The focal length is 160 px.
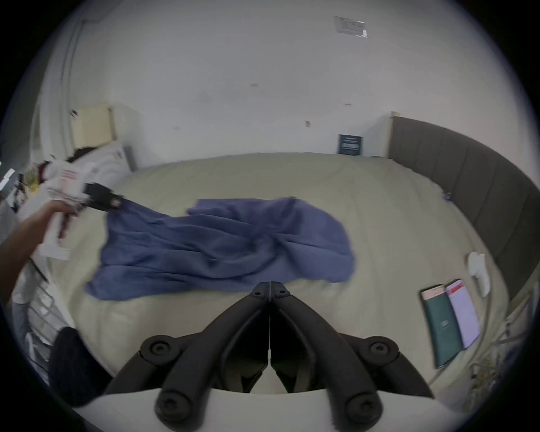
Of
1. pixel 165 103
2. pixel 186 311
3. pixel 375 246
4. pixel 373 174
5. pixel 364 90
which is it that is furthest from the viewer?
pixel 165 103

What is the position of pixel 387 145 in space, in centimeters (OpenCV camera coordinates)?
(81.0, -48.8, 83.6)

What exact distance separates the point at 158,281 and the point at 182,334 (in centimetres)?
10.6

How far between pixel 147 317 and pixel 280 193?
45.0cm

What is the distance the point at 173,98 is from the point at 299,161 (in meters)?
1.065

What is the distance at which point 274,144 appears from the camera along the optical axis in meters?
1.008

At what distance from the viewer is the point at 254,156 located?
90.8 centimetres

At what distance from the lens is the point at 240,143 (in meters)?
1.020

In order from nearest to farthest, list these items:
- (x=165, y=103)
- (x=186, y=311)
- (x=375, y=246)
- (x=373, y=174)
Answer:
(x=186, y=311) < (x=375, y=246) < (x=373, y=174) < (x=165, y=103)

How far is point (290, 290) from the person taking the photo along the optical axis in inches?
9.17

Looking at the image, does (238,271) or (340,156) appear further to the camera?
(340,156)

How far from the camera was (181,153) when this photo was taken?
3.577 feet

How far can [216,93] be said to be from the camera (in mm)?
826

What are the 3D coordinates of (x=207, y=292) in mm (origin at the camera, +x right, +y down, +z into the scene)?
(-100, 124, 226)

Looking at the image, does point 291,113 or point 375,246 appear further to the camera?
point 291,113

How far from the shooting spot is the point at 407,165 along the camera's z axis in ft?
2.080

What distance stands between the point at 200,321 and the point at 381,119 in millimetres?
1341

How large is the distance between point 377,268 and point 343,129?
98.2 centimetres

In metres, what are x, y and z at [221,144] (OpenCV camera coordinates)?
(-0.348, -0.507, 1.035)

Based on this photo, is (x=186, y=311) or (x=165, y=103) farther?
(x=165, y=103)

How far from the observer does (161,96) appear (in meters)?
0.818

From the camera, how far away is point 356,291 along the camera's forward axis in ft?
0.713

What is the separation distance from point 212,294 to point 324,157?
33.34 inches
